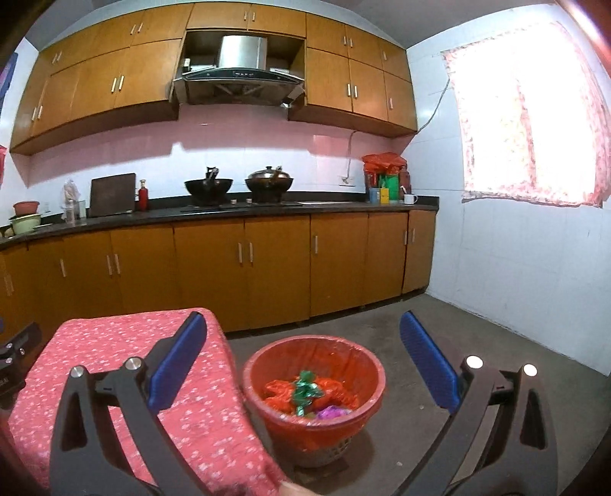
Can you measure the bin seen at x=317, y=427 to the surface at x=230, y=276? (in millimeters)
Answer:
That's roughly 1032 mm.
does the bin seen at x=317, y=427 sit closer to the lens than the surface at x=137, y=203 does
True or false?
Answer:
true
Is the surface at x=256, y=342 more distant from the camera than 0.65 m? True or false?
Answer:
true
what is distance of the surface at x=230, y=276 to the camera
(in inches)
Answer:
It's 47.8 in away.
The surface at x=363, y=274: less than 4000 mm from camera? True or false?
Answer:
true
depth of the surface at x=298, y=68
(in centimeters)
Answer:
The depth is 140.8 cm.
